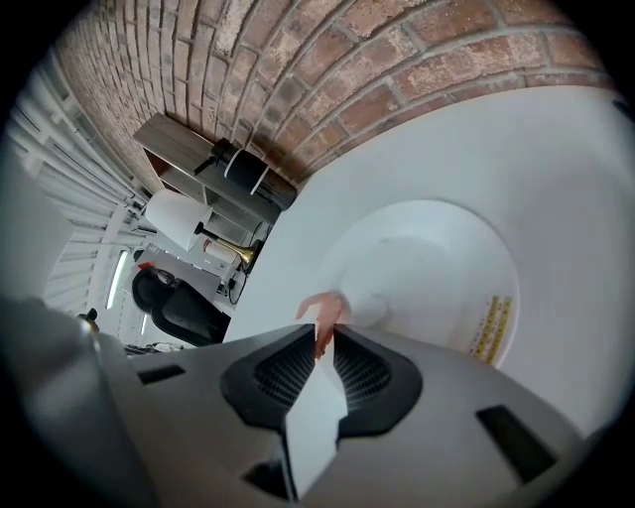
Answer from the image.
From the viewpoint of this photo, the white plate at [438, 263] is 3.2 in away.
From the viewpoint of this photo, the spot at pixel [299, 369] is 3.4 in away.
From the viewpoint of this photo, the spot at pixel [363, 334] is 3.4 in away.
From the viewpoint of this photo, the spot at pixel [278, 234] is 14.2 in away.
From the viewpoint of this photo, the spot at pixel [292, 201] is 15.4 in away.
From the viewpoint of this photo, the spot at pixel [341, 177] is 9.7 in away.
